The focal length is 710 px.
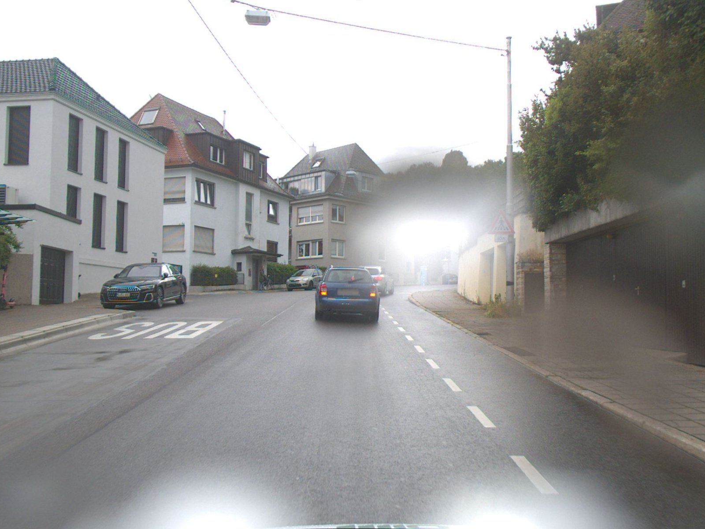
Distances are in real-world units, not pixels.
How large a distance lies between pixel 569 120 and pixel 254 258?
38009 millimetres

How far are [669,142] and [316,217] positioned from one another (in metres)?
58.8

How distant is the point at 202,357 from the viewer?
1130 centimetres

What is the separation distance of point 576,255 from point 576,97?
4.90 metres

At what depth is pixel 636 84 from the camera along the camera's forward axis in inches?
541

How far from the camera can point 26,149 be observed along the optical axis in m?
29.3

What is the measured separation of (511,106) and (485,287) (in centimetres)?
821

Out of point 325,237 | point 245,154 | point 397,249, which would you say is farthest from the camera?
point 397,249

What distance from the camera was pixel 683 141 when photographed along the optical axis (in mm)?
10185

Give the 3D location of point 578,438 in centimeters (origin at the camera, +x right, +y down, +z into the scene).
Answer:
(204, 150, 643)

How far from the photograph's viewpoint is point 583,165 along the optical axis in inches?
604

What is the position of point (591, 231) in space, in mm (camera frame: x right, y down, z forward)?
(5473, -724, 16249)

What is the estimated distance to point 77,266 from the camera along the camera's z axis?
28.2 meters

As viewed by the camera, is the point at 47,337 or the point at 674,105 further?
the point at 47,337

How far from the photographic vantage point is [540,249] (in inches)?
867

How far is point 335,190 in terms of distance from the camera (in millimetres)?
65969

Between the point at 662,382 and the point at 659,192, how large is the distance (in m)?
4.08

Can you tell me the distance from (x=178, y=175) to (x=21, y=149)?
57.2ft

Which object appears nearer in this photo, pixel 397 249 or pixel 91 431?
pixel 91 431

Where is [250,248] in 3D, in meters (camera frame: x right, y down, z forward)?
(-7.35, -1.08, 51.02)

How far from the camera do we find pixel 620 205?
45.0ft

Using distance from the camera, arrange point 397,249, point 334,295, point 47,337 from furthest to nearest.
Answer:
point 397,249 → point 334,295 → point 47,337

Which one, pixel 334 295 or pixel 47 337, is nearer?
pixel 47 337
